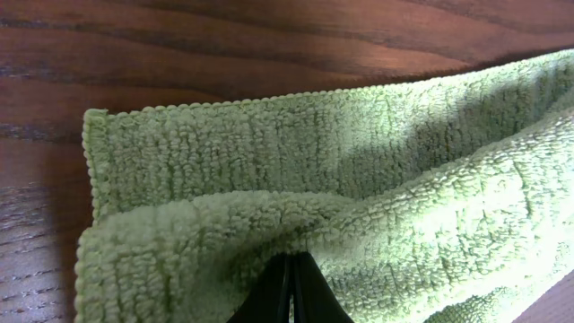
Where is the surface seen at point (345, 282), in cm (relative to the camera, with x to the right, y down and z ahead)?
(1.9, 4.1, 9.8)

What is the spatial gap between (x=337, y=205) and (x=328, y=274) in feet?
0.07

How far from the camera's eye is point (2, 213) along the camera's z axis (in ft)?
0.23

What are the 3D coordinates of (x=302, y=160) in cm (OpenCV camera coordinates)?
(0.4, -0.1, 9.6)

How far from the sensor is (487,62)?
0.13m

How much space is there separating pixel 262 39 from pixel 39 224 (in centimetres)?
8.0

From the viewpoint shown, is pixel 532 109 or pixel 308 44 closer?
pixel 308 44

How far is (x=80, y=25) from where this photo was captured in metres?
0.07

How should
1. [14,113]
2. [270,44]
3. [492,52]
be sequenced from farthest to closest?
[492,52], [270,44], [14,113]

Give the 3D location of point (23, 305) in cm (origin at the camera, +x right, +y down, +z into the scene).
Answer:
(-6.8, 3.7, 7.4)

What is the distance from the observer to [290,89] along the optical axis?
0.10 metres

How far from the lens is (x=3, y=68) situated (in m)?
0.07

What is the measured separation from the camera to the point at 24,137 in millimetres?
71

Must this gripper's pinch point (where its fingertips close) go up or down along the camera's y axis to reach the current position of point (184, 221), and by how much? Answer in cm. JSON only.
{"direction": "up", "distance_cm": 1.8}

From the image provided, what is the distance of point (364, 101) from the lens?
10.4 cm

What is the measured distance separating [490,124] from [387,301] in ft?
0.29

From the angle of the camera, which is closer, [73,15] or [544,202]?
[73,15]

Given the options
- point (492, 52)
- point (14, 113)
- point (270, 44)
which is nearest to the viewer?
point (14, 113)

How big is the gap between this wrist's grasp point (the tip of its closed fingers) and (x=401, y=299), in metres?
0.04

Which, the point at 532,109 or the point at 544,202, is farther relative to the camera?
the point at 532,109

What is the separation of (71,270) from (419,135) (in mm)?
122

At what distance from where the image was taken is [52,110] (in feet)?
0.24

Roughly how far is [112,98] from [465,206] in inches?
4.72

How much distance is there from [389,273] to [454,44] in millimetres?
99

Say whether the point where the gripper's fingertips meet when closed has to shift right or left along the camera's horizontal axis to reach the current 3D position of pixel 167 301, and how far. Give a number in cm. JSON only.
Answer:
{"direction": "left", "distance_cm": 3.1}

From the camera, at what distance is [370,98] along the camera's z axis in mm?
105

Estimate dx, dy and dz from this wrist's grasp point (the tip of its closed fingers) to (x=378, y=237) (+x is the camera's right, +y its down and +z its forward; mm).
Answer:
(30, -9, 1)
